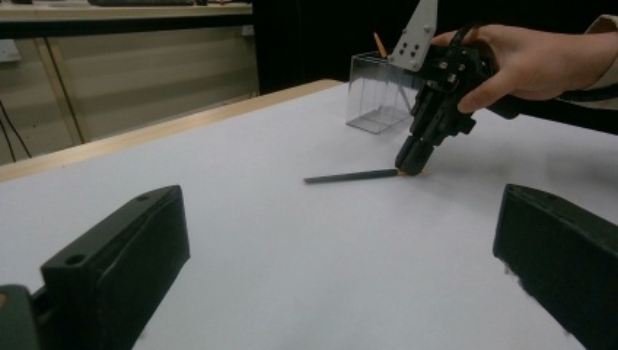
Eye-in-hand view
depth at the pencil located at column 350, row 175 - 0.353 meters
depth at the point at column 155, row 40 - 1.417 meters
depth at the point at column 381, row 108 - 0.446 meters
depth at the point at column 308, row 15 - 1.411 meters
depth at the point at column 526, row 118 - 0.544 meters
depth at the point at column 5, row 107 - 1.099 meters
